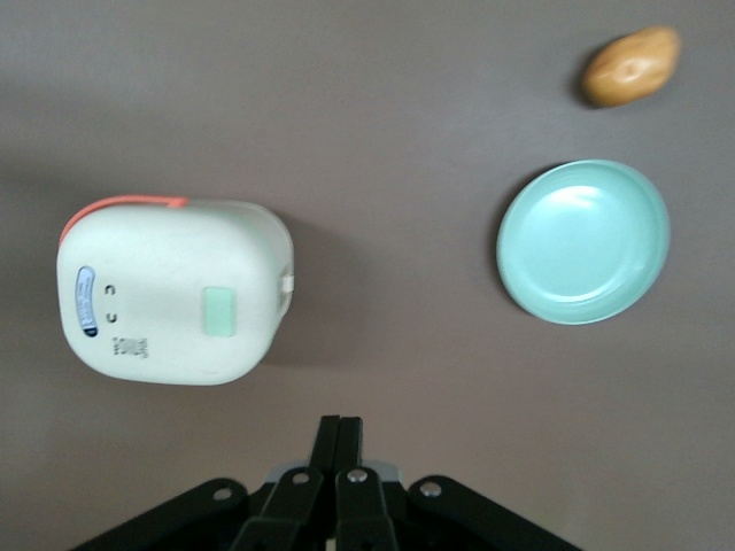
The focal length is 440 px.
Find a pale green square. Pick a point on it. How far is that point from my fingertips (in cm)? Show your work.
Where the fingertips would meet: pixel (344, 428), depth ≈ 15.5 cm
Pale green square: pixel (219, 312), depth ≈ 38.1 cm
Forward = object depth - fingertip depth = 38.1 - 15.5 = 22.6 cm
Right of the fingertips ≈ -12.2 cm
Down from the fingertips ≈ -2.2 cm
Straight-line distance = √(forward² + right² + down²) = √(22.6² + (-12.2)² + (-2.2)²) = 25.8 cm
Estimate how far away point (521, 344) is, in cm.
57.9
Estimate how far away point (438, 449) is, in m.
0.62
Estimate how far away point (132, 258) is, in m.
0.37
